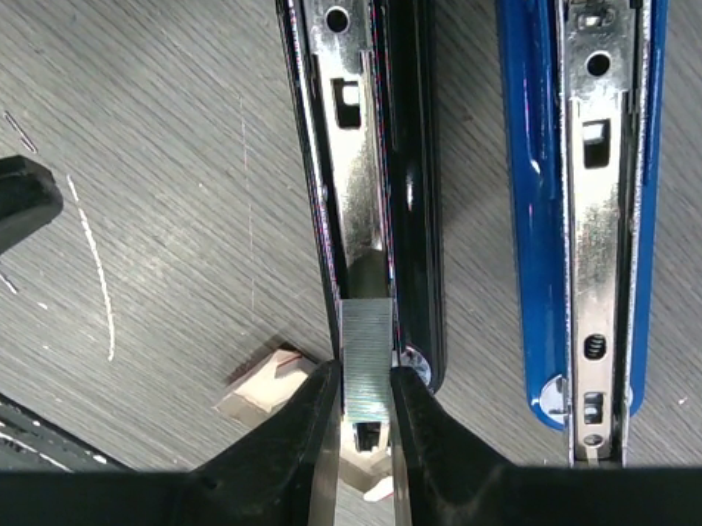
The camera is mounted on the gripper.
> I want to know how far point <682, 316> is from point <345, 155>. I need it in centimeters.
I'd say 11.4 centimeters.
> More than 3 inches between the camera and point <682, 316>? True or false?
true
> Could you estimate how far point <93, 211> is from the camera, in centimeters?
About 18.2 centimeters from the camera.
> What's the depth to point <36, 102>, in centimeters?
Depth: 16.3 centimeters.
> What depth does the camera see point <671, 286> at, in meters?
0.161 meters from the camera.
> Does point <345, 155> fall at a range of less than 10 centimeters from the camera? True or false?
false
